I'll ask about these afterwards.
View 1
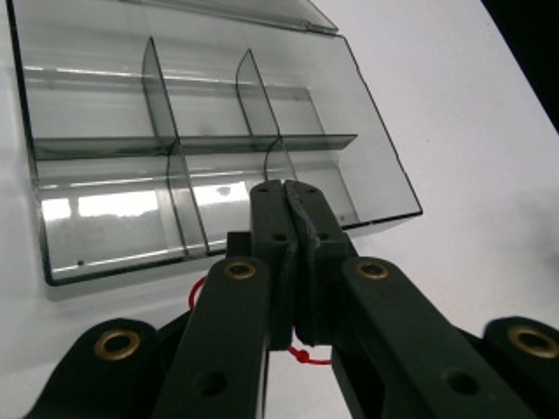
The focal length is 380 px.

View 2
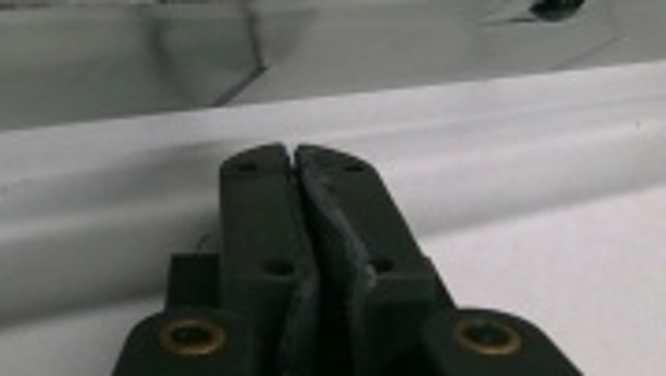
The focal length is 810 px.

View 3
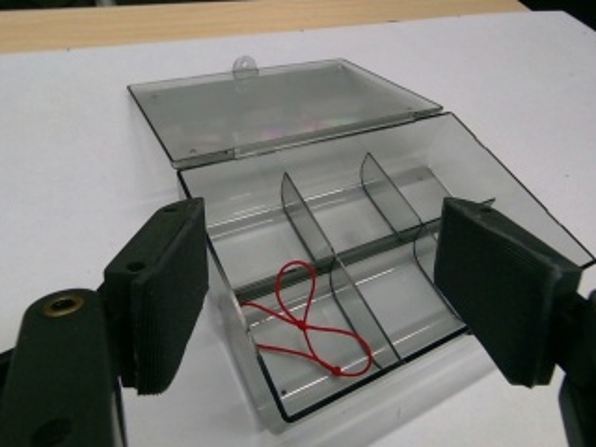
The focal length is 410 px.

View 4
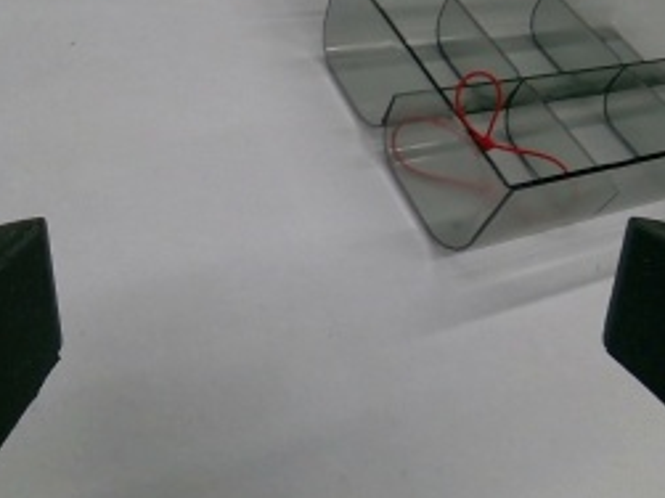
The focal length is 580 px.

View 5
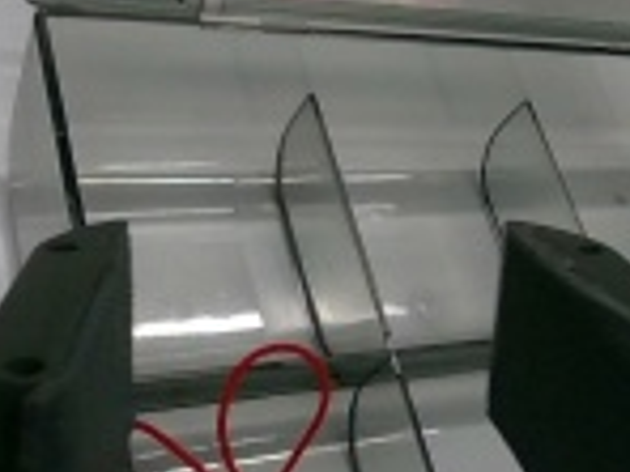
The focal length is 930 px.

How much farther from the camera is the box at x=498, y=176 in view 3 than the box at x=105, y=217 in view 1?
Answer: 7.4 centimetres.
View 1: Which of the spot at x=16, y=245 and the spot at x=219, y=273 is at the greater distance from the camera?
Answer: The spot at x=16, y=245.
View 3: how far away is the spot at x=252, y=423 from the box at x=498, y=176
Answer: Around 19.2 centimetres.
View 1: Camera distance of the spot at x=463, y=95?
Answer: Around 39.0 centimetres.
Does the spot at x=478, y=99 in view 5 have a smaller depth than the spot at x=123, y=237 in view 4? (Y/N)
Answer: N.
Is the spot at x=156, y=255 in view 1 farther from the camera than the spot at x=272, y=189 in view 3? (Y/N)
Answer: N.
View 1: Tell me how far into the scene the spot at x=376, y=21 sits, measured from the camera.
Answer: Around 35.6 centimetres.
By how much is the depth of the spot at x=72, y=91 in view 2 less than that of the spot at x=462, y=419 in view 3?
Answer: 11.1 centimetres.
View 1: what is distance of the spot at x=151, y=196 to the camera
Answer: Around 18.1 centimetres.
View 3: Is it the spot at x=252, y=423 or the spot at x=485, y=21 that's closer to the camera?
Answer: The spot at x=252, y=423.
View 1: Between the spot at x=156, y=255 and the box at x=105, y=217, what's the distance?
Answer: Around 2.9 centimetres.
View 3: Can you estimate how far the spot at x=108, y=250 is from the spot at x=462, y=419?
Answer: Around 19.6 centimetres.
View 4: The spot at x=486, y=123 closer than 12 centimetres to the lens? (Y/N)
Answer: N.
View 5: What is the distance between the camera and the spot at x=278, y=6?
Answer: Around 17.7 centimetres.
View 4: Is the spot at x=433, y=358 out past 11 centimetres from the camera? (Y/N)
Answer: Y.
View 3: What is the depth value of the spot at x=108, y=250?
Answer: Around 21.2 centimetres.
